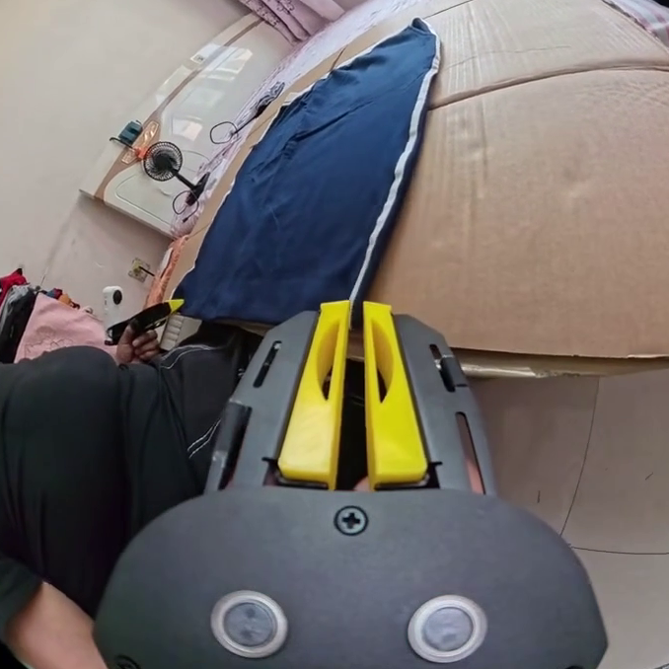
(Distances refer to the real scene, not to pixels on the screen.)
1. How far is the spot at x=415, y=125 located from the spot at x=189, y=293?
Around 71.0 cm.
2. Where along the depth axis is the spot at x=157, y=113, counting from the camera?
Around 146.4 cm.
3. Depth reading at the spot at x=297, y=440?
That's 6.9 cm.
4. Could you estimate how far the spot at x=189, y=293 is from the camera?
The camera is 73.9 cm from the spot at x=189, y=293.
